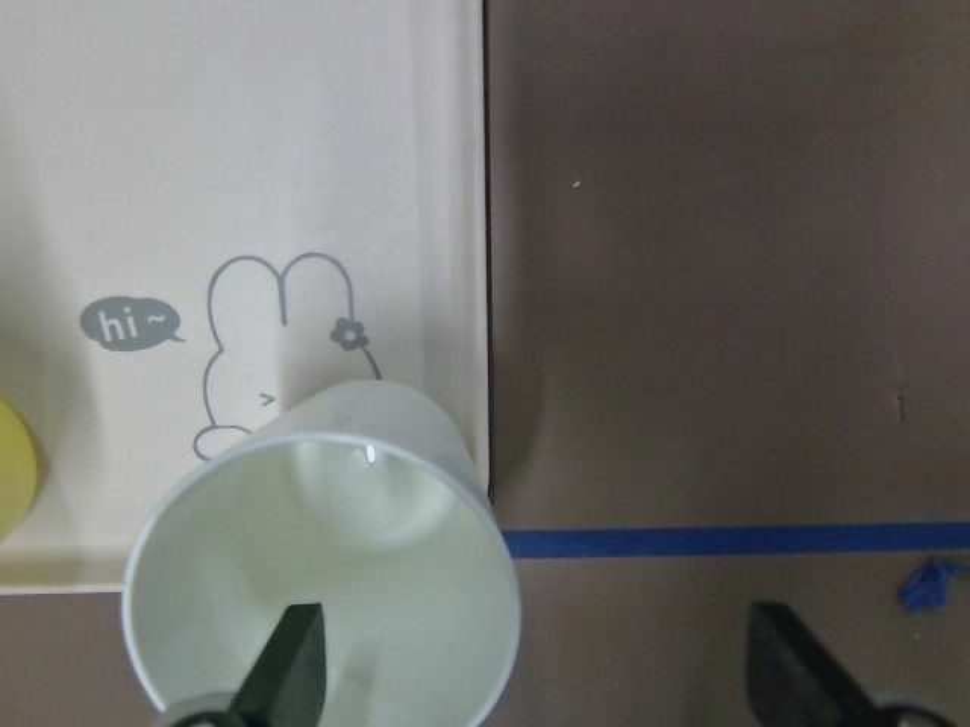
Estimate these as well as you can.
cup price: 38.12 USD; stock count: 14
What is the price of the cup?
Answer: 38.12 USD
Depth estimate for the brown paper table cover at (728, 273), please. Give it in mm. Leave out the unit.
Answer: 209
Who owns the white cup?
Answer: Can't tell from the photo.
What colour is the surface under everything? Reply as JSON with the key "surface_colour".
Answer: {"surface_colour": "brown"}
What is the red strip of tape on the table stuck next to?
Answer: The tape is blue, not red.
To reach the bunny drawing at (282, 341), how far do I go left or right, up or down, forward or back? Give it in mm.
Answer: 74 left, 59 up, 54 forward
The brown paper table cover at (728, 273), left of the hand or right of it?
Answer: right
